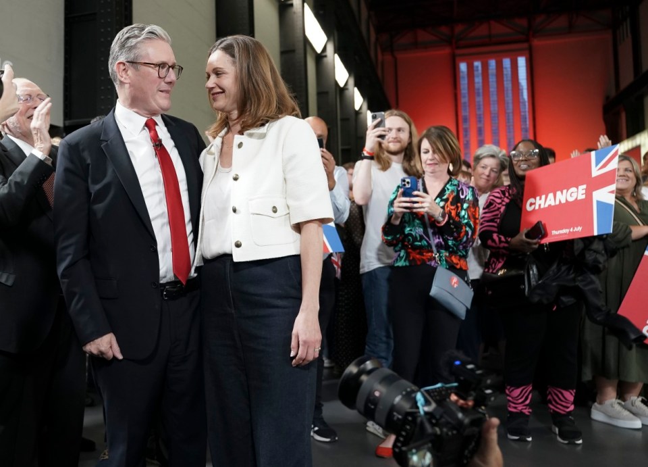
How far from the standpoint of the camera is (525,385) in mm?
2900

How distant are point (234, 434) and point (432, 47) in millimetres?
16803

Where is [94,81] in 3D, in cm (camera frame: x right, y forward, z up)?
(-150, 363, 99)

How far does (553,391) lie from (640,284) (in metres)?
0.83

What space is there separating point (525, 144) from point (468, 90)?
47.3 ft

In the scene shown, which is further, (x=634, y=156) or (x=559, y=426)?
(x=634, y=156)

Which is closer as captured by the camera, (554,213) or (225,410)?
(225,410)

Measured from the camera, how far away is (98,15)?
3.57 meters

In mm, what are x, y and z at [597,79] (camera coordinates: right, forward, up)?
(7764, 15758, 4366)

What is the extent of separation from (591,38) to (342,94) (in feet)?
29.1

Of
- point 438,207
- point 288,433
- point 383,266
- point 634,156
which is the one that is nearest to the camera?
point 288,433

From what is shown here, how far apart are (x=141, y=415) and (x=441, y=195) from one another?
1.65m

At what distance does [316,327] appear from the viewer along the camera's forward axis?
148cm

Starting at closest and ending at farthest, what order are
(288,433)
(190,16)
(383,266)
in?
(288,433) < (383,266) < (190,16)

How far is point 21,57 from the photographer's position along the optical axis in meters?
3.28

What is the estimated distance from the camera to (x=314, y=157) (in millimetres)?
1551

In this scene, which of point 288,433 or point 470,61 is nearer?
point 288,433

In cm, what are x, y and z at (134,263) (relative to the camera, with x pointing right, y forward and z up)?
(-52, 154, -8)

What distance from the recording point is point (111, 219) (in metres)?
1.53

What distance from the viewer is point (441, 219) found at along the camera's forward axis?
2496mm

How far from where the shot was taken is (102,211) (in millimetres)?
1531

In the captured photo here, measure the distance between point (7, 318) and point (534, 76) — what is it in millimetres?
16631

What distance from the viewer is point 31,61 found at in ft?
11.1
